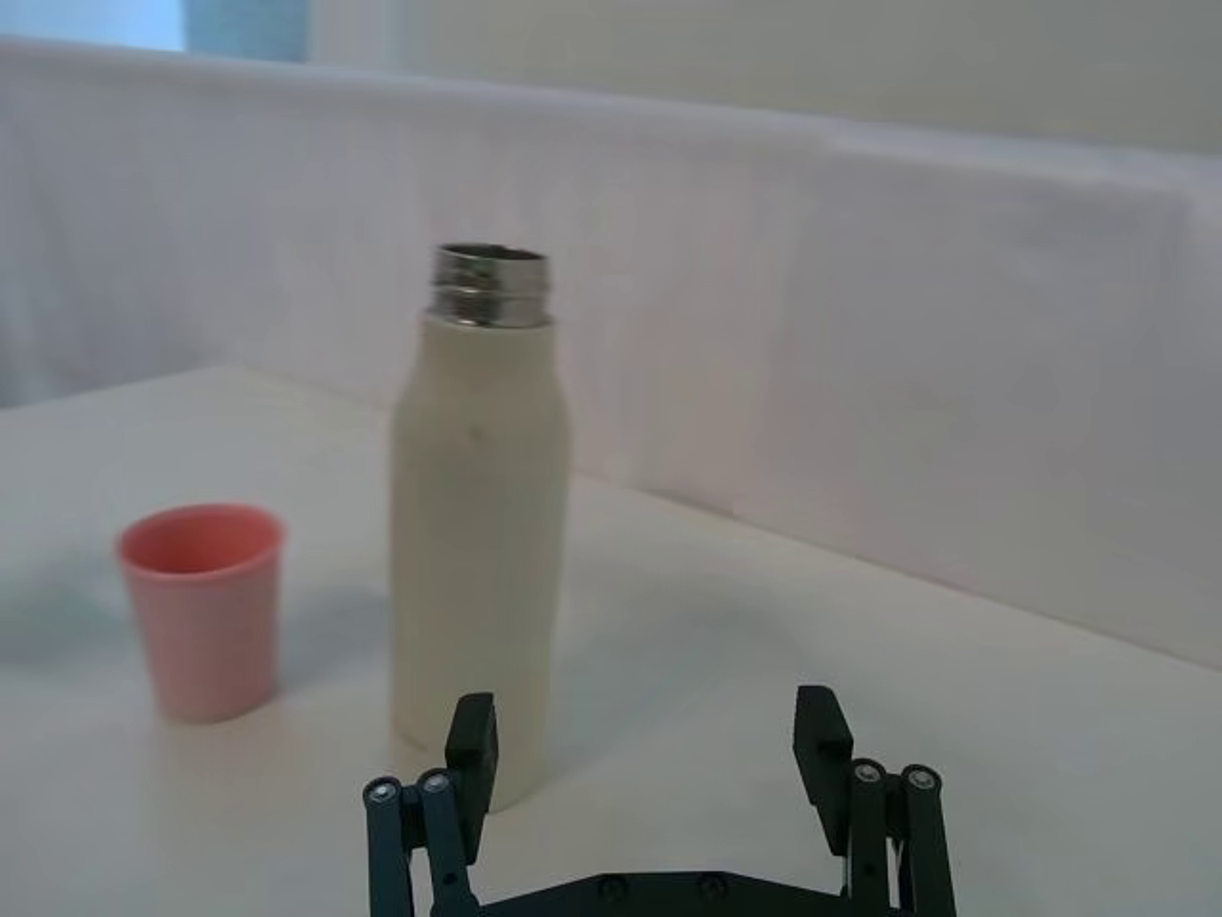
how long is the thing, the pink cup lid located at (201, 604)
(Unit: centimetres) 10.0 cm or so.
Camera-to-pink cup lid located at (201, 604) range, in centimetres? The pink cup lid located at (201, 604) sits about 31.0 cm away.
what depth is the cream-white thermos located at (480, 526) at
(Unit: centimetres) The cream-white thermos located at (480, 526) sits about 25.9 cm away.
